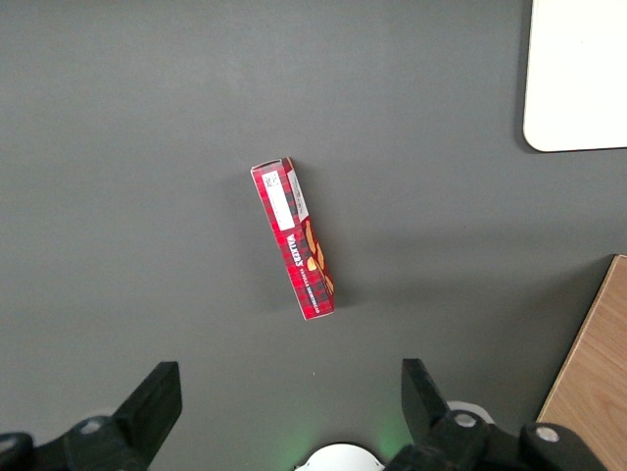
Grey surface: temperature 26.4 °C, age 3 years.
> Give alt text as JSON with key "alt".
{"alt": "A red plaid box lying on a grey surface, with black gripper fingers at the bottom edge"}
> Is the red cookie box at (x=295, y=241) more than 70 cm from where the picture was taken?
no
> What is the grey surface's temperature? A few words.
26.4 °C
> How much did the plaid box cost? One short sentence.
The photo doesn't show what it cost.
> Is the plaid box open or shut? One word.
Shut
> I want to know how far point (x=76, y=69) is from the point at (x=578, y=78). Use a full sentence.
The real-world distance between point (x=76, y=69) and the point at (x=578, y=78) is approximately 69.4 cm.
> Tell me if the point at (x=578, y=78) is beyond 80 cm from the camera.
no
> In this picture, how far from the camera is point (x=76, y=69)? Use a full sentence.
From where the picture was taken, point (x=76, y=69) is about 54.3 cm away.
